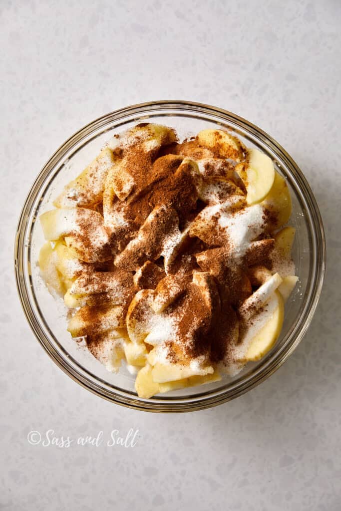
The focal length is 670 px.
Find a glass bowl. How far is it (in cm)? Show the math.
Pixel: (53, 311)
Edges: (17, 288), (321, 224)
Span in the image = √((321 − 17)² + (288 − 224)²) = 311 px
Real span ≈ 25.2 cm
Depth = focal length × real span ÷ span in the image = 670 × 25.2 ÷ 311 = 54.3 cm
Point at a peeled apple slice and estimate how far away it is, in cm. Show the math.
Pixel: (267, 331)
Edges: (251, 361), (282, 298)
Span in the image = √((282 − 251)² + (361 − 298)²) = 70 px
Real span ≈ 5.1 cm
Depth = focal length × real span ÷ span in the image = 670 × 5.1 ÷ 70 = 48.8 cm
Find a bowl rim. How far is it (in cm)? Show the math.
Pixel: (170, 401)
Edges: (160, 103), (177, 411)
Span in the image = √((177 − 160)² + (411 − 103)²) = 308 px
Real span ≈ 24.8 cm
Depth = focal length × real span ÷ span in the image = 670 × 24.8 ÷ 308 = 53.9 cm
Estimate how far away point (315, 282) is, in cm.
53.5
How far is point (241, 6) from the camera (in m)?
0.56
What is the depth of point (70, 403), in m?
0.57
